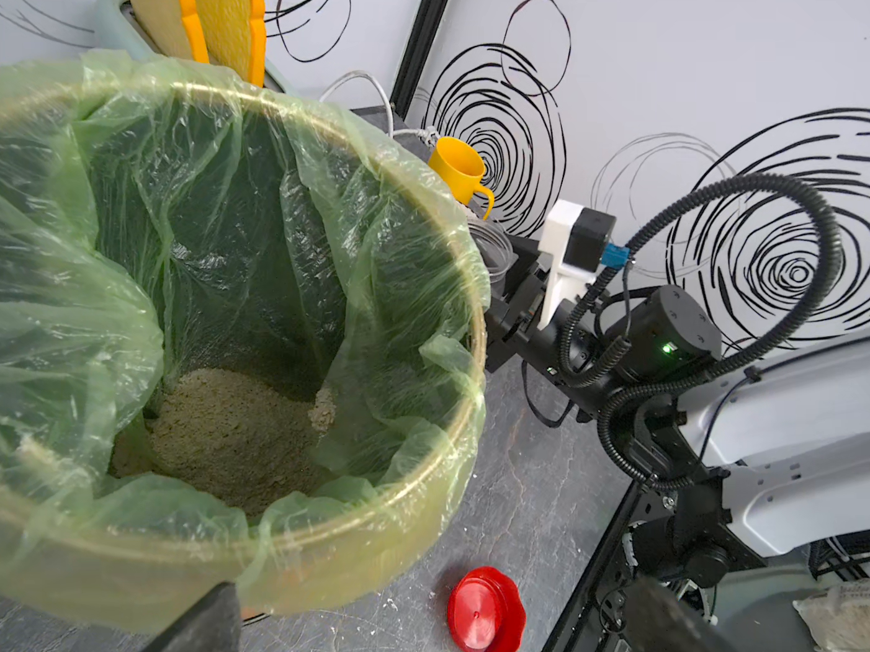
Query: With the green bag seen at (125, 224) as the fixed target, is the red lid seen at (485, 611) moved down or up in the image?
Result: up
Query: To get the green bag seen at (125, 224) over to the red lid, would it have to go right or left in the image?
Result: right
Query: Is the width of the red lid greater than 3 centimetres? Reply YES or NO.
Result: YES
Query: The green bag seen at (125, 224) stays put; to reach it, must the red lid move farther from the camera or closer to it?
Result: closer
